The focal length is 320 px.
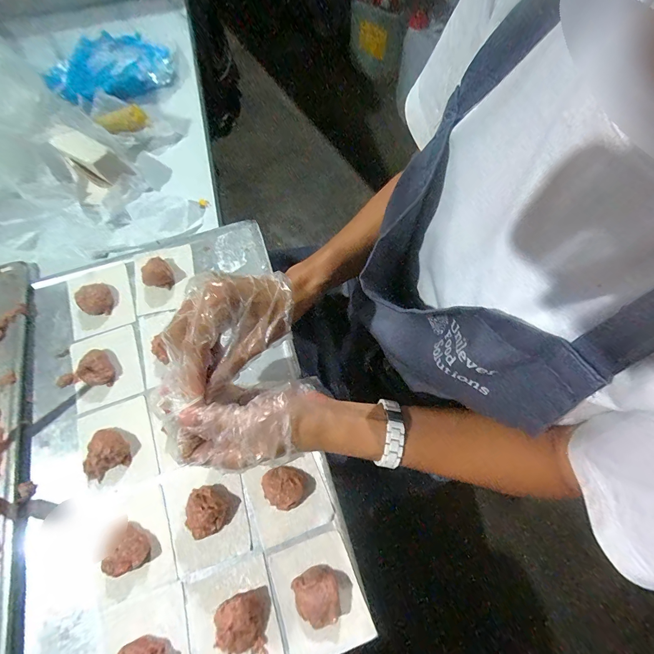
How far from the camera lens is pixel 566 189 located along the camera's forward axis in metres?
0.16

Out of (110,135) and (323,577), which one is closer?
(323,577)

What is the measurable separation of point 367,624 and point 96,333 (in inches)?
16.07

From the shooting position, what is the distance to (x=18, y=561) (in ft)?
0.99

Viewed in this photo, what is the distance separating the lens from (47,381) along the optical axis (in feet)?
1.19

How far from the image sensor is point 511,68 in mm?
177

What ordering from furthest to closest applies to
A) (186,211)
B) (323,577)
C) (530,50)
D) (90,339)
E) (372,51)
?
(372,51)
(186,211)
(90,339)
(323,577)
(530,50)

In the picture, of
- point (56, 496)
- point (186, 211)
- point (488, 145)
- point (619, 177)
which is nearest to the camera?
point (619, 177)

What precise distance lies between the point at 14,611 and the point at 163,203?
1.447ft

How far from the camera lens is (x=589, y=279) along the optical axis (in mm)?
157

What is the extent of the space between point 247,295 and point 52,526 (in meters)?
0.31

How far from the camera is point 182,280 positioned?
0.40 metres

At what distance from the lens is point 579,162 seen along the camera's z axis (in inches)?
6.05

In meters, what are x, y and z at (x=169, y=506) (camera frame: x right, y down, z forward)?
(-0.154, 0.176, 0.318)

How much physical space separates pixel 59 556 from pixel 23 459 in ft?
0.34

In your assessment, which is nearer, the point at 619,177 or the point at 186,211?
the point at 619,177

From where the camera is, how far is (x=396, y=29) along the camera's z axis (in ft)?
3.98

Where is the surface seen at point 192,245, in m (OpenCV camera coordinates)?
(-0.172, -0.104, 0.414)

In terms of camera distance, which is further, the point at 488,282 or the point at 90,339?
the point at 90,339

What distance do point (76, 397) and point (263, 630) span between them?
0.30m

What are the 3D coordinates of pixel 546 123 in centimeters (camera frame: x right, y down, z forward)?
(11.4, -10.5, 16.8)

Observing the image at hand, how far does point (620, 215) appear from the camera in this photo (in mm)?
143
